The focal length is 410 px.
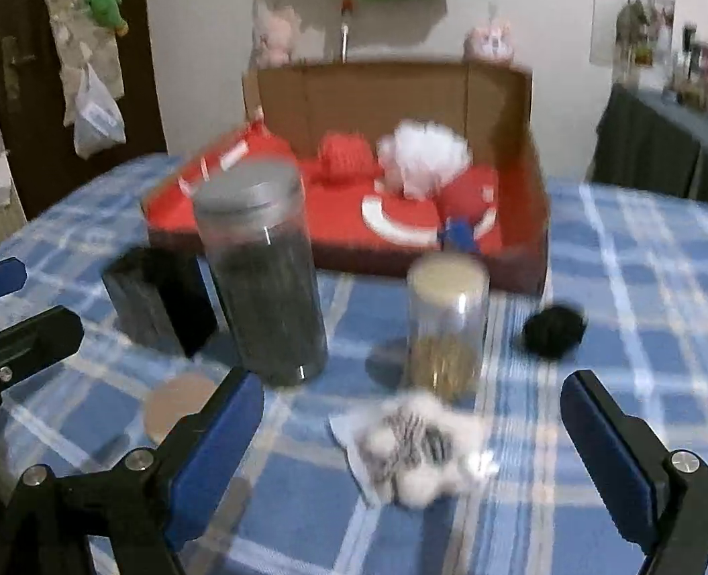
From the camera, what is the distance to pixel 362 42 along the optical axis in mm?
1240

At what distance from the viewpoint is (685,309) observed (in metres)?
0.257

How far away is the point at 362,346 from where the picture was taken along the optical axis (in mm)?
273

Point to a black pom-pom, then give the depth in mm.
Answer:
(551, 330), 232 mm

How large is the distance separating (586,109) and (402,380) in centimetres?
131.9

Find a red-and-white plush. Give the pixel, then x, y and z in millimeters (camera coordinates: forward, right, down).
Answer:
[467,209], at (363, 103, -71)

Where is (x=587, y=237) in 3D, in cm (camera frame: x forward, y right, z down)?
(35.2, 22.3, -4.6)

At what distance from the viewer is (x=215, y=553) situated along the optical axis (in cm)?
16.4

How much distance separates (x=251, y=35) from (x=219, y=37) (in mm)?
152

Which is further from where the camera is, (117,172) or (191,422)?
(117,172)

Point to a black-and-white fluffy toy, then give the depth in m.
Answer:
[420,447], 0.189 m

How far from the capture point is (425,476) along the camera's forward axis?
6.99 inches

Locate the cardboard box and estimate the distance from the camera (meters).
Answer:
[537,236], 0.256 meters

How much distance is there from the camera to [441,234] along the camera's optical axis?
1.180ft

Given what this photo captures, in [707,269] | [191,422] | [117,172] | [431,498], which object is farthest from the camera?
[117,172]

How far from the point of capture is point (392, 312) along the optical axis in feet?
0.966

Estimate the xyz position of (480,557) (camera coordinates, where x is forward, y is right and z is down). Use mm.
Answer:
(153, 53, 124)

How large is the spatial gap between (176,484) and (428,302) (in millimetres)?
143

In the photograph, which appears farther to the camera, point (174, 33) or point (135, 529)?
point (174, 33)

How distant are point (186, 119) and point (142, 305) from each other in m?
1.693

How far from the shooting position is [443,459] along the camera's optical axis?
18.5 cm
